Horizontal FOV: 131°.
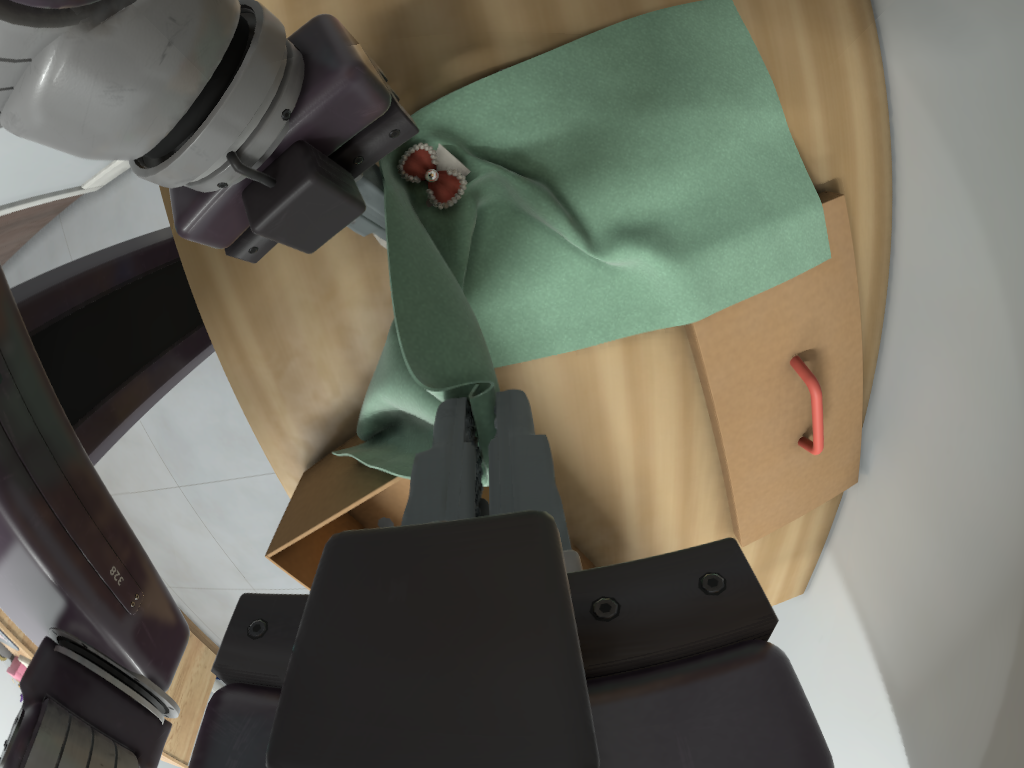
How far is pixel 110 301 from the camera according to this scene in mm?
423

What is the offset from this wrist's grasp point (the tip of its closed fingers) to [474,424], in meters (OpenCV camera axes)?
(-0.005, -0.001, 0.003)

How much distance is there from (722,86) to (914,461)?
1.222 ft

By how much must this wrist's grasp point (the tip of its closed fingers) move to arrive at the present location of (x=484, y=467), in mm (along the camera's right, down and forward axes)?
(-2, 15, 5)

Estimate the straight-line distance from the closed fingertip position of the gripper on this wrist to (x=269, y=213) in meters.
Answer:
0.107

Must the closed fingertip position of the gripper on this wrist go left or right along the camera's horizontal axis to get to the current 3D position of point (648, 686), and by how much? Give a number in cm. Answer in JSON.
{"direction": "right", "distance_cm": 2.7}

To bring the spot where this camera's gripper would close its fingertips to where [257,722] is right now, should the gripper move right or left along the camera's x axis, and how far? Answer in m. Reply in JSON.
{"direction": "left", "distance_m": 0.030}

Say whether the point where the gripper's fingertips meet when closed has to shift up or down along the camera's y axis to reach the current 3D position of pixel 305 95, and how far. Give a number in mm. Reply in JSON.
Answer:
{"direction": "up", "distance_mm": 109}

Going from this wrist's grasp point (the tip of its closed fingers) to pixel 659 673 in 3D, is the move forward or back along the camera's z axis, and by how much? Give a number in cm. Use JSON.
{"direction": "back", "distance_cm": 10.7}

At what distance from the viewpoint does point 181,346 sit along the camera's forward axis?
576 millimetres

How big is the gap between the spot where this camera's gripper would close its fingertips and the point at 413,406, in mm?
74

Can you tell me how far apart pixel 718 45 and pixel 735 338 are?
0.692 ft

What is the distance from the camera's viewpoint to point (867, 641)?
1.181ft

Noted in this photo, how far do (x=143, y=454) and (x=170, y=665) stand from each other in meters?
1.509

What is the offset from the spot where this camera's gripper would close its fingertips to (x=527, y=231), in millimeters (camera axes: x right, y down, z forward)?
(18, -114, 120)

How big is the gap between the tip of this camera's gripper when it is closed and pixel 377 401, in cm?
11.8

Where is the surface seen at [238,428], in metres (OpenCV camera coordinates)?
(-0.861, 0.140, 1.226)

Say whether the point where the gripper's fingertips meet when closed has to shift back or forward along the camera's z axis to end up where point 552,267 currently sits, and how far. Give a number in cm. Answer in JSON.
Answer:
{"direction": "forward", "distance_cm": 13.2}

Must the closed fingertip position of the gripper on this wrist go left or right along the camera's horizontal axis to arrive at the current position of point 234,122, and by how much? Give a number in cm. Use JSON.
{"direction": "left", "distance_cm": 7.1}

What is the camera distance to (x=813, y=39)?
0.687 feet
